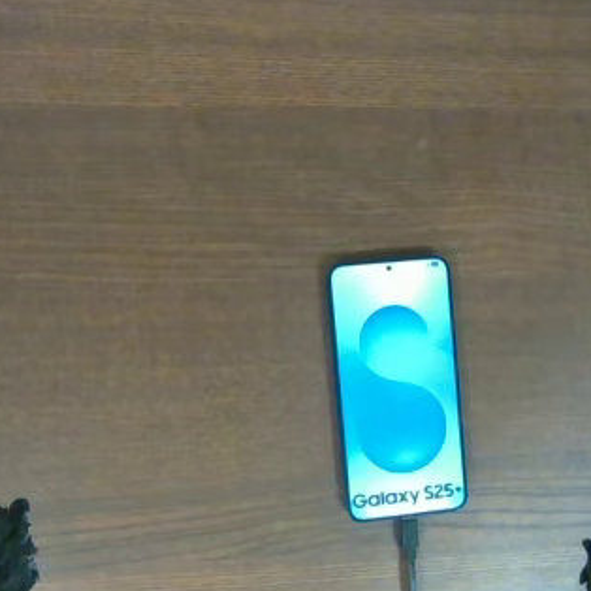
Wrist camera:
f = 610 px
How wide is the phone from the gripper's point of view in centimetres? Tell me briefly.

Probably around 8 cm.

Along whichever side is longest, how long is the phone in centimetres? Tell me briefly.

16 cm end to end.

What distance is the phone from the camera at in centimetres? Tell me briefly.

Around 37 cm.

